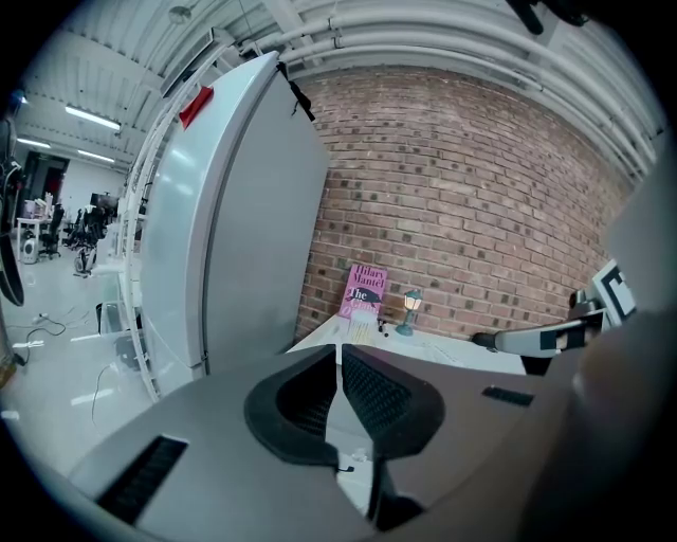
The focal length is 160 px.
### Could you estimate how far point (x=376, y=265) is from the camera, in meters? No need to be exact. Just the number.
0.73

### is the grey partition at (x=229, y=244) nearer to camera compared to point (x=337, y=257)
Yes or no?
yes

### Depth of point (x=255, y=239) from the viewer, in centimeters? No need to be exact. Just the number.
41

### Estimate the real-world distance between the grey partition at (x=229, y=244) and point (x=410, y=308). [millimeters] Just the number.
646

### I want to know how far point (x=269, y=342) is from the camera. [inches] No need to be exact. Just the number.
23

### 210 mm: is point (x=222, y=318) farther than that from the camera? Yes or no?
yes

